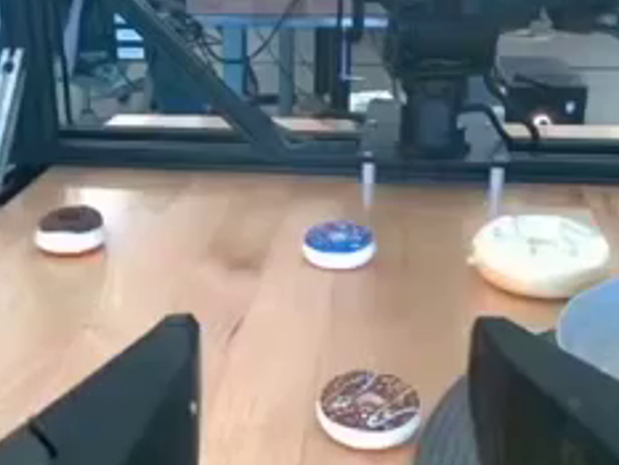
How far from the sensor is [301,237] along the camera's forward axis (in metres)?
0.61

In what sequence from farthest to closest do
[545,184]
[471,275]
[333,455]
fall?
[545,184]
[471,275]
[333,455]

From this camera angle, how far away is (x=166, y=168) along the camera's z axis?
2.519ft

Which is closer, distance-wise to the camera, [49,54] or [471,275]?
[471,275]

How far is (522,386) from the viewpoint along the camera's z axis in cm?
8.8

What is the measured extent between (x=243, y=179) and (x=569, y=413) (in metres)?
0.66

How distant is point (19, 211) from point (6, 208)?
1.4 centimetres

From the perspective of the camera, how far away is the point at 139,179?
2.406ft

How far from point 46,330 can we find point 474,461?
0.25 m

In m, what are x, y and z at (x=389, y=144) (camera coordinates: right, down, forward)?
(0.067, -0.075, 0.751)

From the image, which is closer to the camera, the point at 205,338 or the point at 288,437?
the point at 288,437

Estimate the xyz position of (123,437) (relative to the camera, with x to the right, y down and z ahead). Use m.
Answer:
(-0.016, 0.017, 0.072)

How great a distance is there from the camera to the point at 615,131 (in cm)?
79.6

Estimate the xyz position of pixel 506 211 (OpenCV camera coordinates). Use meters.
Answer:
(0.149, -0.016, 0.670)

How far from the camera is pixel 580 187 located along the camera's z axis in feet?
2.37

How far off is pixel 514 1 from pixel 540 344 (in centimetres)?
48.4

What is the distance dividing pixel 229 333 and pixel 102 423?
41.0 cm

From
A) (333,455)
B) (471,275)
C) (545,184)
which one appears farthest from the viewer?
(545,184)

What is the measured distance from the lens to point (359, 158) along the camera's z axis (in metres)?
0.74

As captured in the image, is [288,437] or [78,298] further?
[78,298]

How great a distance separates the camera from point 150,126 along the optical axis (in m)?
0.82

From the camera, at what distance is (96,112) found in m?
0.83

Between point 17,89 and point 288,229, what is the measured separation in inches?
11.64
